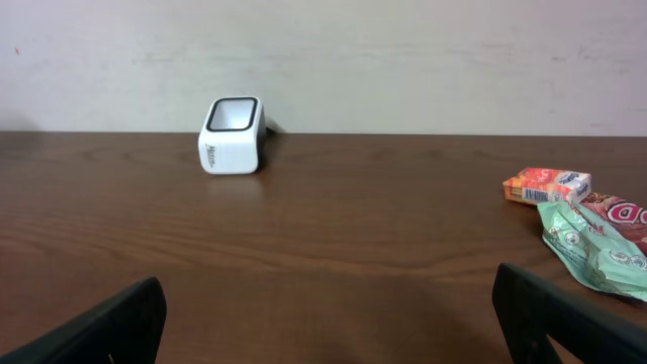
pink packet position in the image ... (619, 214)
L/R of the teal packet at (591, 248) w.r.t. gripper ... Right.
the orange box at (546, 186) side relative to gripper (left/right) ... Right.
